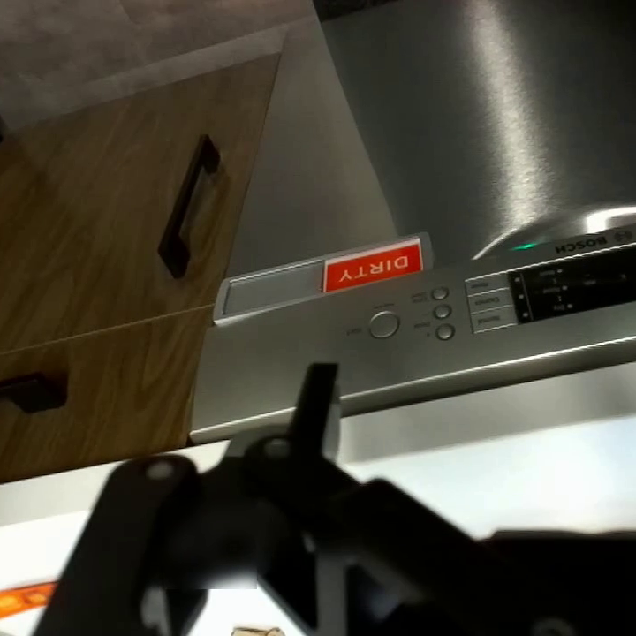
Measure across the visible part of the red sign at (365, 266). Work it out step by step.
Physical size ≈ 7.8 cm
Endpoints: (323, 277), (420, 254)
Apparent size = √((420 - 323)² + (277 - 254)²) = 100 px
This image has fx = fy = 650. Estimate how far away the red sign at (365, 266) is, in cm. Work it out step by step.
Depth = focal length × physical size / apparent size = 650 × 7.8 / 100 = 50.7 cm
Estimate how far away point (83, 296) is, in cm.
63.2
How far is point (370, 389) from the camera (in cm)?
41.9
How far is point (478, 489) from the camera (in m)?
0.416
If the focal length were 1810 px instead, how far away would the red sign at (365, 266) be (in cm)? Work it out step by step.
Depth = focal length × physical size / apparent size = 1810 × 7.8 / 100 = 141.2 cm
